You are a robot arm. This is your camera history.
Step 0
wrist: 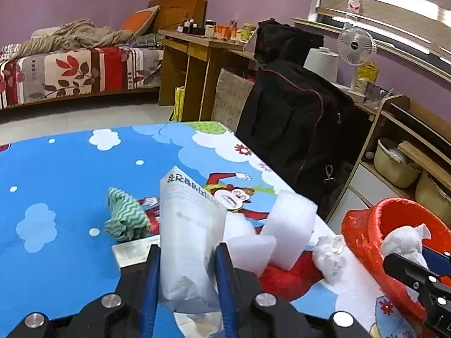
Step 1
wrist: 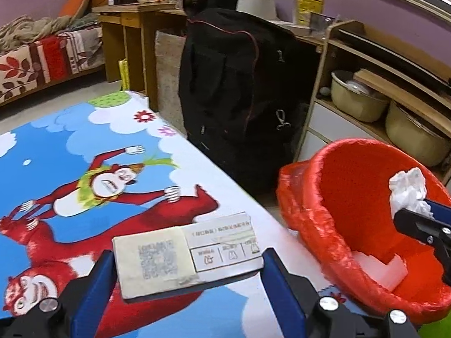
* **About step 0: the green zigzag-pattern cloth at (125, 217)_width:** 40 mm
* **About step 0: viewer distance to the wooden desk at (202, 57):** 1433 mm
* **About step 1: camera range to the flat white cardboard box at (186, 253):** 112 mm
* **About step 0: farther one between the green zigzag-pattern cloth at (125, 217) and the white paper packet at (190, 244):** the green zigzag-pattern cloth
